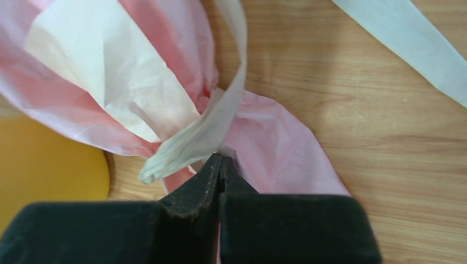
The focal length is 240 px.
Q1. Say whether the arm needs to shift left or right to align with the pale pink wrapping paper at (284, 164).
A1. That's right.

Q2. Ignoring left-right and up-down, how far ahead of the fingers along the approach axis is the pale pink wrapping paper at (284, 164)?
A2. 0.6 centimeters forward.

